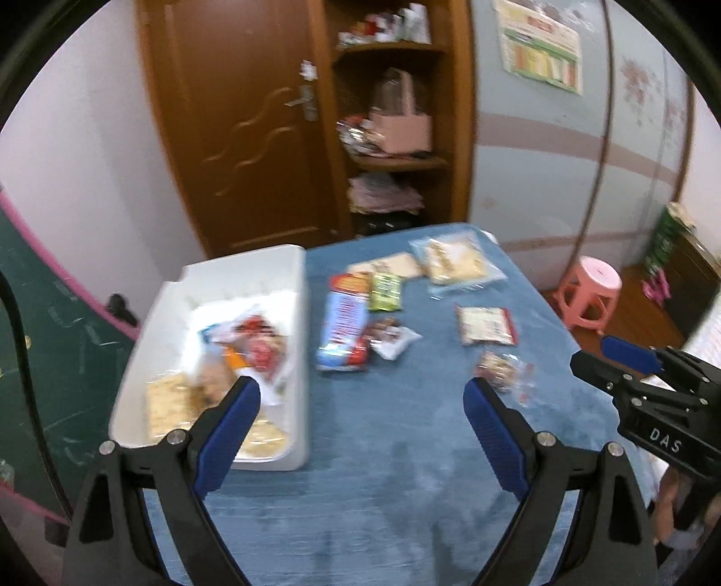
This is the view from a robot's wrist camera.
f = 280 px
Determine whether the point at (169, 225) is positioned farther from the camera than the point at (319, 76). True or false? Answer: true
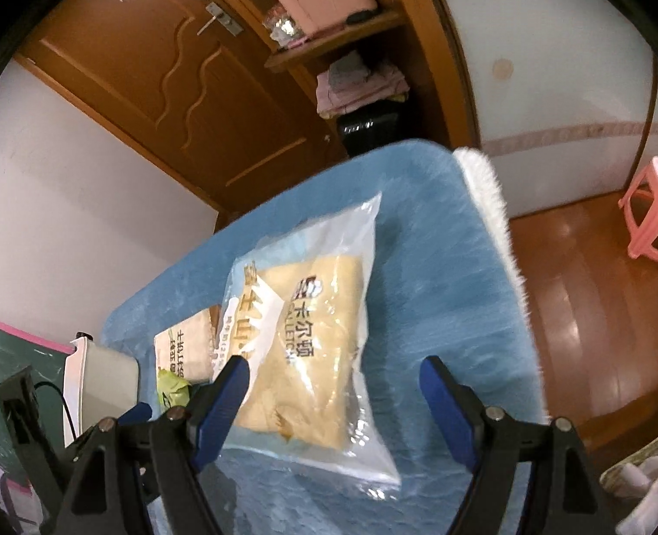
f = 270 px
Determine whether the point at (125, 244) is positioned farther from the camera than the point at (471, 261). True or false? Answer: true
